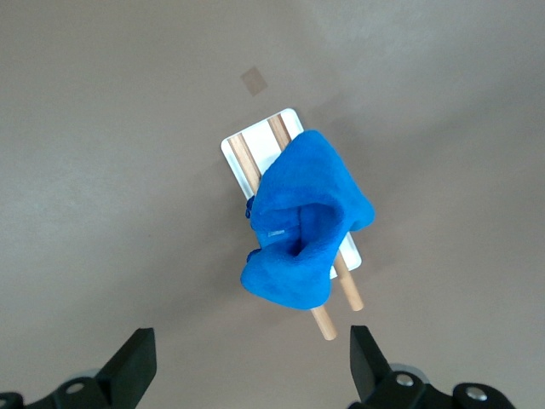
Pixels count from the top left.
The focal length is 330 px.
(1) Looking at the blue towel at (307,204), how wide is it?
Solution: 8.2 centimeters
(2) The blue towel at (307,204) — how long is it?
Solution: 16.2 centimeters
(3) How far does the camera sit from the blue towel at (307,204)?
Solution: 27.5 centimeters
